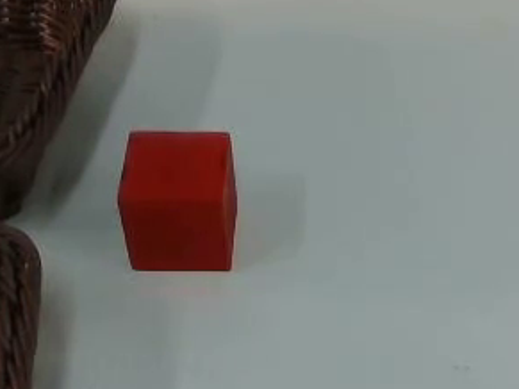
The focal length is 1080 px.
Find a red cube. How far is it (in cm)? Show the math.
Location: (177, 198)
Opposite edges: (177, 132), (177, 270)
Apparent size = 270 - 132 = 138 px
Physical size ≈ 6.6 cm
Distance = focal length * physical size / apparent size = 1080 * 6.6 / 138 = 51.7 cm
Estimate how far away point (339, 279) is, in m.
0.523
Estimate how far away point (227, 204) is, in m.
0.516
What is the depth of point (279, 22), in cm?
66.2
